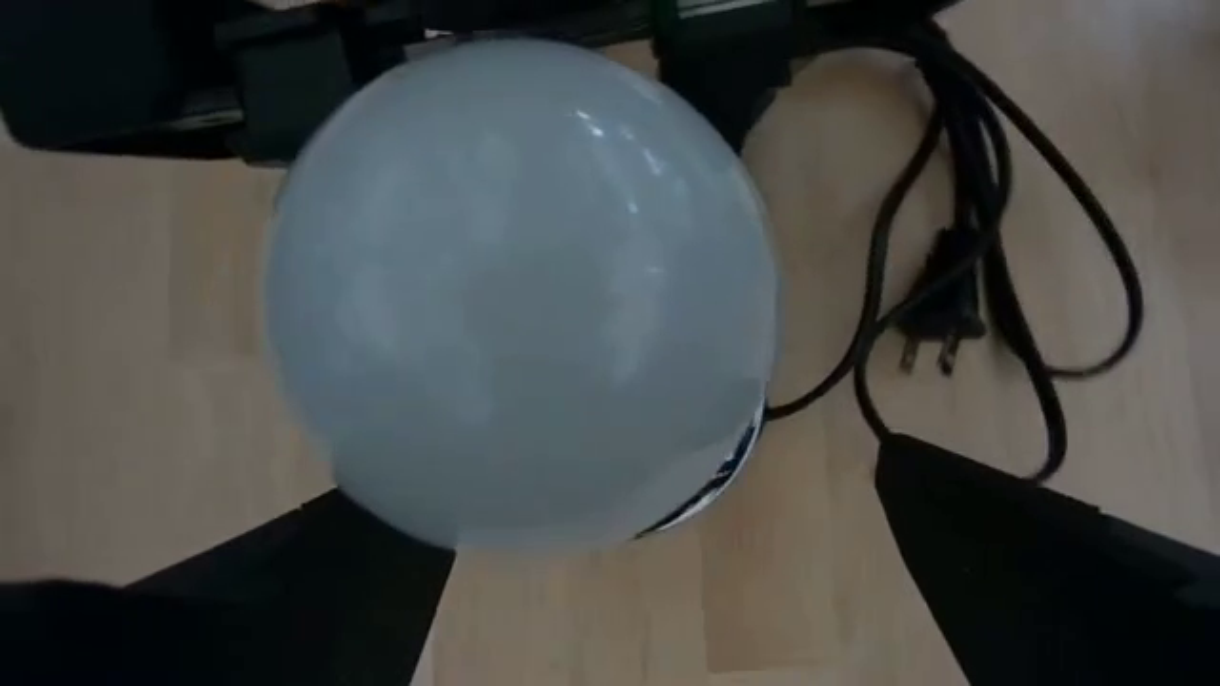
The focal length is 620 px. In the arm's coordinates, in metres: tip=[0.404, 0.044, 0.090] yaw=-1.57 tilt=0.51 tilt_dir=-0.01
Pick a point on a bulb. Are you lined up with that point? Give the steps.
Bulb: pixel (519, 288)
Going straight down, the gripper lands at: (674, 451)
Gap right in the picture: about -0.020 m
Gap up in the picture: about 0.017 m
Picture right, in the arm's axes = (cos(yaw), sin(yaw)) = (cos(-1.57), sin(-1.57)) = (0.001, -1.000)
Picture up, in the arm's axes = (-sin(yaw), cos(yaw)) = (1.000, 0.001)
Move = gap right * picture right + gap up * picture up = -0.020 * (0.001, -1.000) + 0.017 * (1.000, 0.001) = (0.017, 0.020) m
Goal = tip + move = (0.404, 0.044) + (0.017, 0.020) = (0.421, 0.064) m
Length of the move = sqrt(0.017^2 + 0.020^2) = 0.026 m
Lined up (within 0.02 m)? 0.026 >= 0.02, so no
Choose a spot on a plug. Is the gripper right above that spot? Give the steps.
Plug: pixel (942, 321)
Going straight down, the gripper lands at: (674, 451)
Gap right in the picture: about 0.101 m
Gap up in the picture: about 0.041 m
Picture right, in the arm's axes = (cos(yaw), sin(yaw)) = (cos(-1.57), sin(-1.57)) = (0.001, -1.000)
Picture up, in the arm's axes = (-sin(yaw), cos(yaw)) = (1.000, 0.001)
Move = gap right * picture right + gap up * picture up = 0.101 * (0.001, -1.000) + 0.041 * (1.000, 0.001) = (0.041, -0.101) m
Goal = tip + move = (0.404, 0.044) + (0.041, -0.101) = (0.445, -0.057) m
Length of the move = sqrt(0.041^2 + (-0.101)^2) = 0.109 m
Lined up (within 0.02 m)? 0.109 >= 0.02, so no
